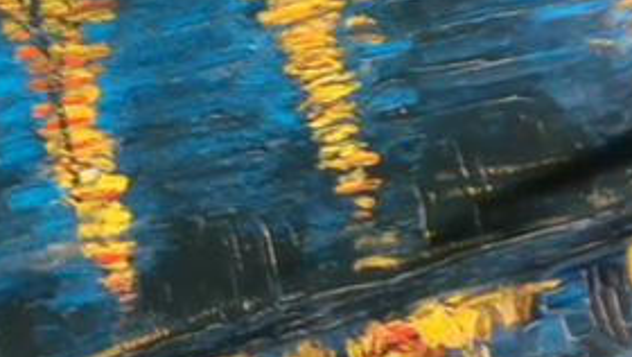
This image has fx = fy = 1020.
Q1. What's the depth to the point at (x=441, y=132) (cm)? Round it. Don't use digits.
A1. forty-five centimetres

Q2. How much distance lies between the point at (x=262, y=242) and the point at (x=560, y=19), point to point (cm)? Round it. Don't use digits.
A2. sixteen centimetres

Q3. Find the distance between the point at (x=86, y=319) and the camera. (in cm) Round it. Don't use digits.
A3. forty-four centimetres

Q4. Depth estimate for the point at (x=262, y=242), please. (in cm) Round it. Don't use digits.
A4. forty-four centimetres

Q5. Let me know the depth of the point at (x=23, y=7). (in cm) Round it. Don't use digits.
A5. forty-four centimetres

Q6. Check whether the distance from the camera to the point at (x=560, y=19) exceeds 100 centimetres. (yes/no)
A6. no

